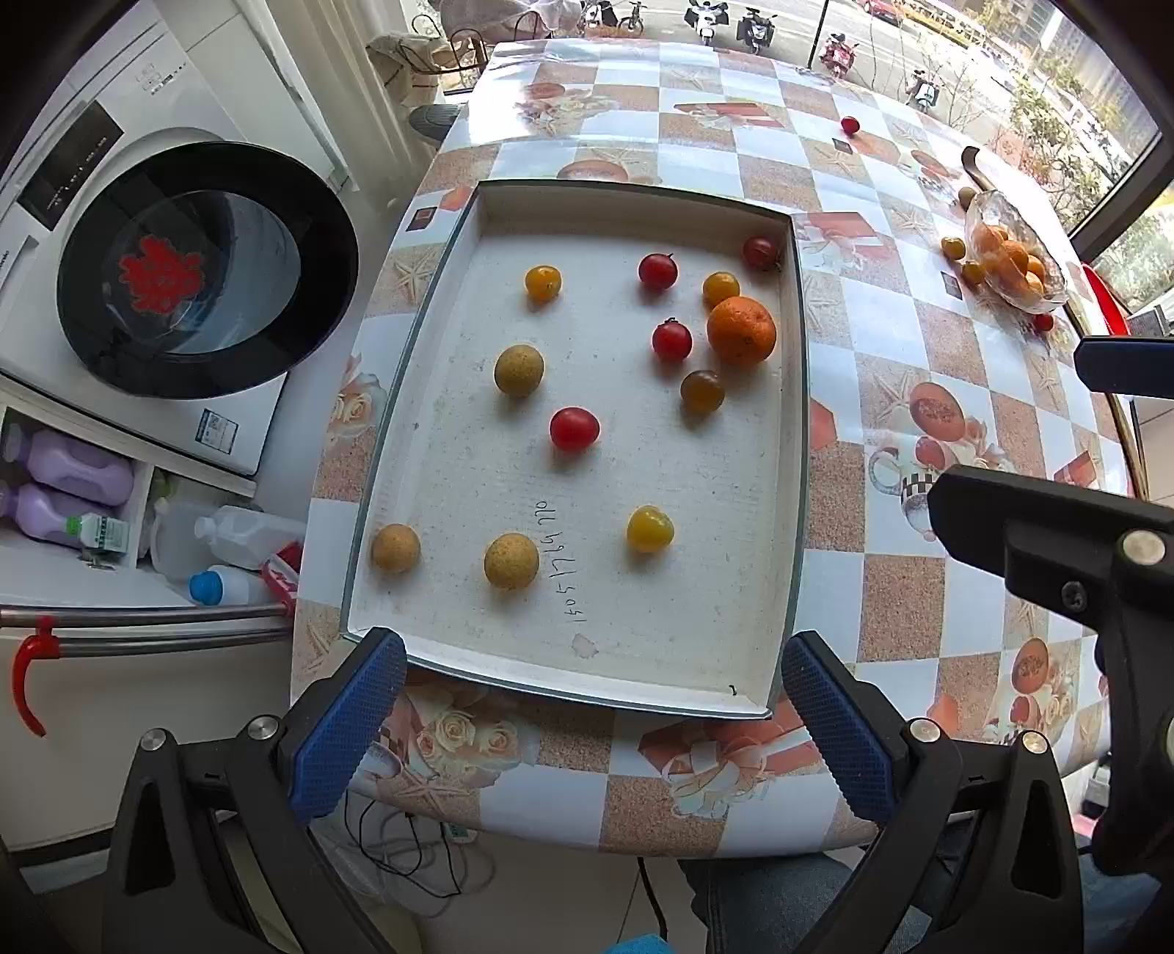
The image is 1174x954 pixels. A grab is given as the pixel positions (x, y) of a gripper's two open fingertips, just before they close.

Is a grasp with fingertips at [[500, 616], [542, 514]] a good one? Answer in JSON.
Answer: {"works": true}

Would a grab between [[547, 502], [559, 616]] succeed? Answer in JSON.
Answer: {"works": false, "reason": "slips"}

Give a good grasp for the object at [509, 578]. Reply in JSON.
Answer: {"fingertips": [[503, 609], [531, 517]]}

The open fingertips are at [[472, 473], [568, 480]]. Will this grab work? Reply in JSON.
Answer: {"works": false, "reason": "misses"}

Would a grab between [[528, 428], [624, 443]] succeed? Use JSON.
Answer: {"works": true}

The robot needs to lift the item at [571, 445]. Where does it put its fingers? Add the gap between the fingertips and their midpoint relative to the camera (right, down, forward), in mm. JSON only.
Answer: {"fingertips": [[533, 445], [618, 426]], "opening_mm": 45, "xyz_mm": [-8, -34, 234]}

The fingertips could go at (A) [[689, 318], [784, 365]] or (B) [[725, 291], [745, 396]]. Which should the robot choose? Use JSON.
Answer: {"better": "B", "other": "blocked"}

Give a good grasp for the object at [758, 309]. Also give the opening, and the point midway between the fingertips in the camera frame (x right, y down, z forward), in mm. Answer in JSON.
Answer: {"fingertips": [[721, 291], [752, 397]], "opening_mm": 72, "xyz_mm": [83, -92, 239]}

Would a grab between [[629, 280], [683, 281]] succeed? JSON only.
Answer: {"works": true}

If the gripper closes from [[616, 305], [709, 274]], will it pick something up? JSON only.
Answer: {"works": false, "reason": "blocked"}

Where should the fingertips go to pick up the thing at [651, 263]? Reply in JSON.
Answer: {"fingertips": [[621, 275], [692, 285]]}

